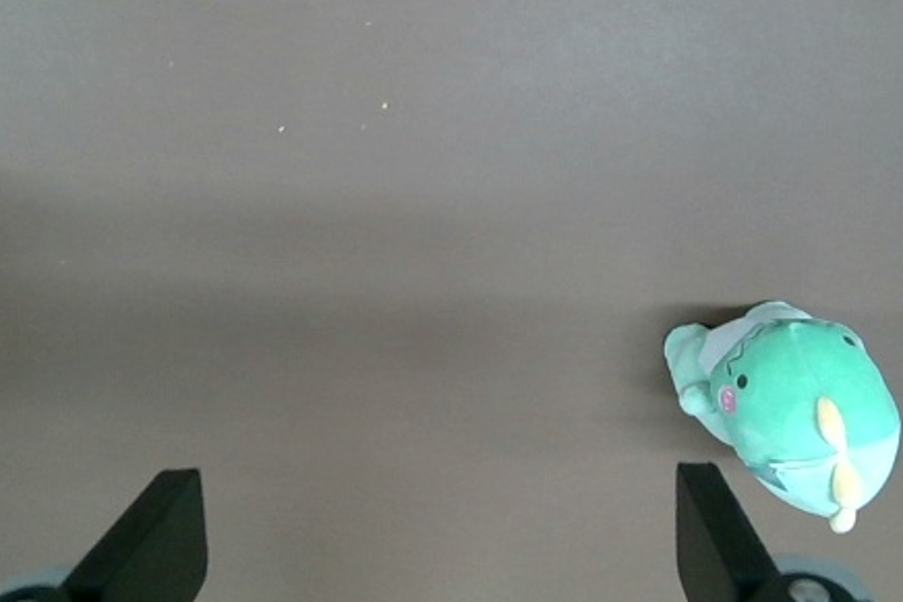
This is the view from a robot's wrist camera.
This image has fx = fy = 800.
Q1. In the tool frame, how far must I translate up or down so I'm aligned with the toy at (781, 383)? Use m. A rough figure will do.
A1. Down 0.08 m

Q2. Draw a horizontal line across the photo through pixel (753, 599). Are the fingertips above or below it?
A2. Above

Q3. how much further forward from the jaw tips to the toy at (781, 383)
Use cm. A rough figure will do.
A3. 28 cm

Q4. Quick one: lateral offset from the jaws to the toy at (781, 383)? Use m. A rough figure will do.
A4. Right 0.18 m

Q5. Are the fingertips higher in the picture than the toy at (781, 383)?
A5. No

